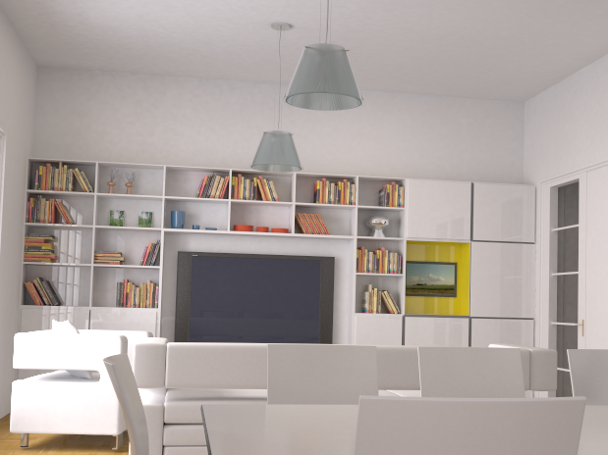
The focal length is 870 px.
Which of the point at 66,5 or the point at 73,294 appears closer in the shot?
the point at 66,5

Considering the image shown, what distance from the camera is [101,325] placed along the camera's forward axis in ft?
28.8

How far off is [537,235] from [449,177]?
119 cm

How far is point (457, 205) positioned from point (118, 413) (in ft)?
15.0

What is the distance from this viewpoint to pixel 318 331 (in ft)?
30.5

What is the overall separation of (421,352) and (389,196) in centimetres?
567

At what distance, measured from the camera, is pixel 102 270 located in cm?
911

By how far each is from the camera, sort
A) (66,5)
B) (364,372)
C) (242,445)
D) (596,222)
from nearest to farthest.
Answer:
(242,445) → (364,372) → (66,5) → (596,222)

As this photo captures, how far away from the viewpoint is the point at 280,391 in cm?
363

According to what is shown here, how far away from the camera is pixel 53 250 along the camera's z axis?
9.00 metres

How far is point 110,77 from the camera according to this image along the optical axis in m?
9.37

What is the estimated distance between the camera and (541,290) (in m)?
9.21

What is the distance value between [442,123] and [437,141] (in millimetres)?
225

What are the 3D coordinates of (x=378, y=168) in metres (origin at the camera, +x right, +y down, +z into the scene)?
(0.83, -0.66, 9.69)

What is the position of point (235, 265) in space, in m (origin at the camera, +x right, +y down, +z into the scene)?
(-0.72, 0.40, 9.22)

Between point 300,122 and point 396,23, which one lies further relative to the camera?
point 300,122

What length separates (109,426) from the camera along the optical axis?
6.30 metres

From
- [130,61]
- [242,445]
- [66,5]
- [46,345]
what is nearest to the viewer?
[242,445]

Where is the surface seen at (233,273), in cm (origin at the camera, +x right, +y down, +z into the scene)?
(-74, 48, 921)

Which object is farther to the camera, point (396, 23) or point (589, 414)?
point (396, 23)

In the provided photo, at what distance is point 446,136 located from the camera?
9831 millimetres

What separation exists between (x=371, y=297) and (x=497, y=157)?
2252 millimetres

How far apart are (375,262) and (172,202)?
2.24m
